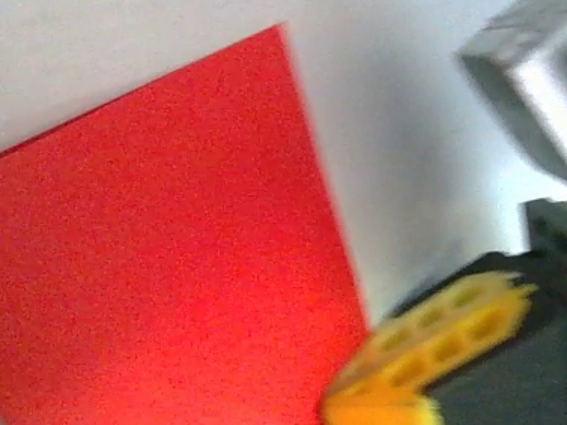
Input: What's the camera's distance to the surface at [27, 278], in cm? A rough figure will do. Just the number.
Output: 11
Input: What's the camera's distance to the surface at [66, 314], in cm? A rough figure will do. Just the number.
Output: 11
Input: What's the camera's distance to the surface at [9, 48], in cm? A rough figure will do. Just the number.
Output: 10
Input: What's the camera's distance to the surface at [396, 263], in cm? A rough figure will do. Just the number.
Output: 19
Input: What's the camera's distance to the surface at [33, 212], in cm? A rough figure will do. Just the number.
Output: 11
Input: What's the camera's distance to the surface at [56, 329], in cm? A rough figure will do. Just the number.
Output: 11
